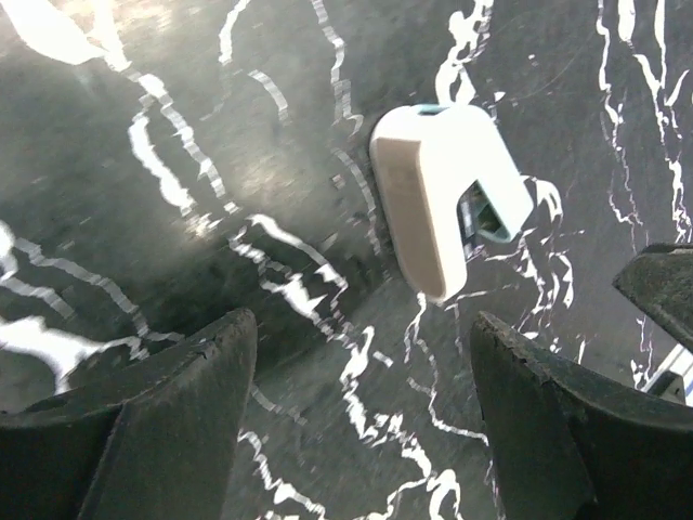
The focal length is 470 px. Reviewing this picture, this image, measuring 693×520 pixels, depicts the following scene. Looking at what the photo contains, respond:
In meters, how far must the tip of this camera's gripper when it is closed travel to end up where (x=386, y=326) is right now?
0.04

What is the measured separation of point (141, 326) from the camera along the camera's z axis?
0.14m

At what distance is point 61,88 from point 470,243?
13.3cm

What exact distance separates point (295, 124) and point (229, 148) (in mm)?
22

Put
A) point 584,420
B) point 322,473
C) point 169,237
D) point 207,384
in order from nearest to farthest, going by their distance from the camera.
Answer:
1. point 584,420
2. point 207,384
3. point 169,237
4. point 322,473

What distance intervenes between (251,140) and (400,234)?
0.198 feet

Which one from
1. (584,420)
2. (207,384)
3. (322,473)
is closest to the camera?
(584,420)

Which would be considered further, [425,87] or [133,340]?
[425,87]

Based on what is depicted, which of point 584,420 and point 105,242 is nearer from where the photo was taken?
point 584,420

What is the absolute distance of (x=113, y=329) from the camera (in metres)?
0.13

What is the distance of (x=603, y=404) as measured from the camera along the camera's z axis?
72mm

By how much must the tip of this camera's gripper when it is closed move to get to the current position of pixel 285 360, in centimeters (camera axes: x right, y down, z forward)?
(-2.6, 1.6, 1.4)

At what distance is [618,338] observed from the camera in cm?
28.2

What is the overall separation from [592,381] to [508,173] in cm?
9.0

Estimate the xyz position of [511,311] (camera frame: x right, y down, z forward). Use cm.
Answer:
(7.9, 2.5, 21.9)

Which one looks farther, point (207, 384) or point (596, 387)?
point (207, 384)

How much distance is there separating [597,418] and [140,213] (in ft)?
0.38

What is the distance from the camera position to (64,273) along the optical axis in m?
0.12

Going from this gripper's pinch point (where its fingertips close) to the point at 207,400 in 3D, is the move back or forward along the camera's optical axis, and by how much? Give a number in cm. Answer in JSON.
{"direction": "back", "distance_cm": 4.2}

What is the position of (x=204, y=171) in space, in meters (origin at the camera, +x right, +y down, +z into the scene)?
(-0.040, -0.025, 0.133)

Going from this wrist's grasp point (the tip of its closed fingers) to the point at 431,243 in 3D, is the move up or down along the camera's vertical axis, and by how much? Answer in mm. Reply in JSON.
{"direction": "up", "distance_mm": 25}

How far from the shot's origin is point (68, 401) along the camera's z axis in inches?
3.14

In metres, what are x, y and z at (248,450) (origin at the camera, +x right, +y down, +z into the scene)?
(-0.034, 0.067, 0.166)

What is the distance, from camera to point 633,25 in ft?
0.69

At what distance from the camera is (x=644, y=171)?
24.6 cm

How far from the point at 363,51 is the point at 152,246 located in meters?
0.09

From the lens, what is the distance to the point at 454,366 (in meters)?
0.21
